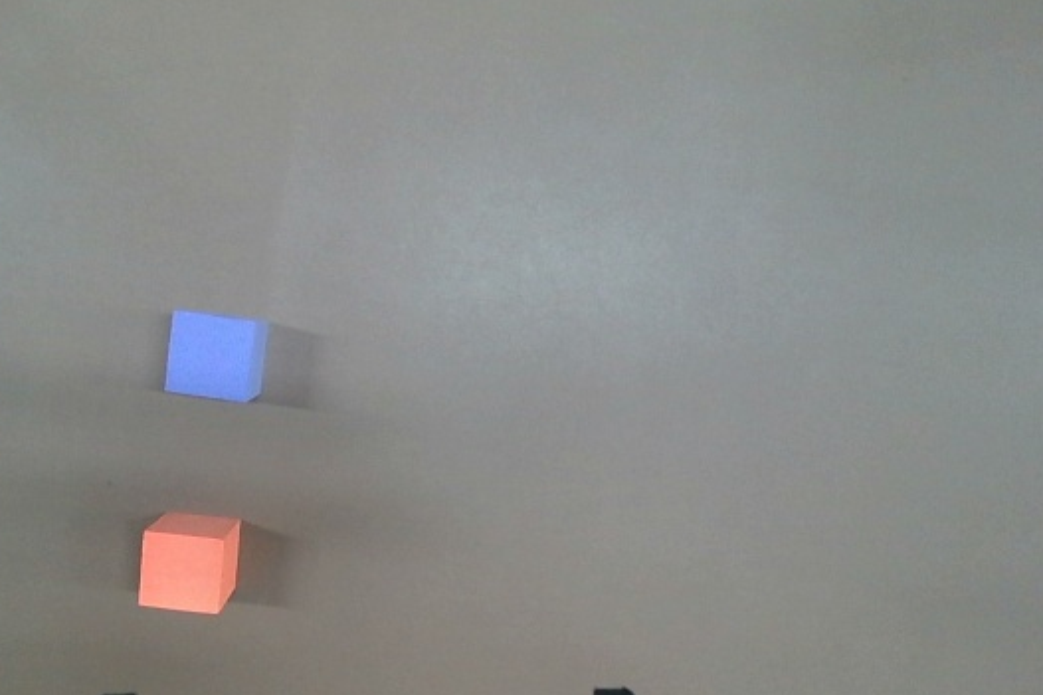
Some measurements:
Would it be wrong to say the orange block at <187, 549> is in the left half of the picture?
no
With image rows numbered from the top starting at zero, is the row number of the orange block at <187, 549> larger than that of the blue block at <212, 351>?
yes
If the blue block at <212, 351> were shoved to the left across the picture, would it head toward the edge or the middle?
the edge
